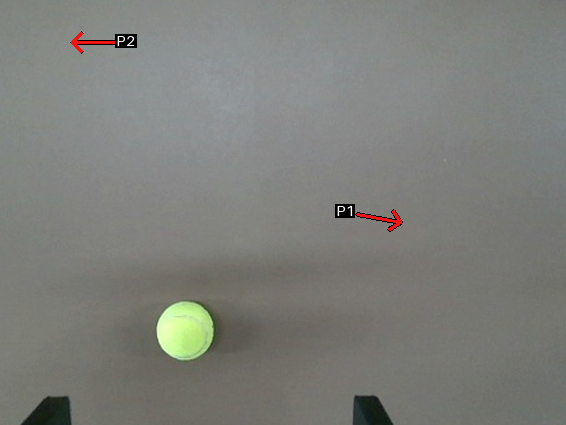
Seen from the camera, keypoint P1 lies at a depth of 0.60 meters.
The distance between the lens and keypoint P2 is 0.53 meters.
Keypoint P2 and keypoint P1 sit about 0.44 meters from each other.
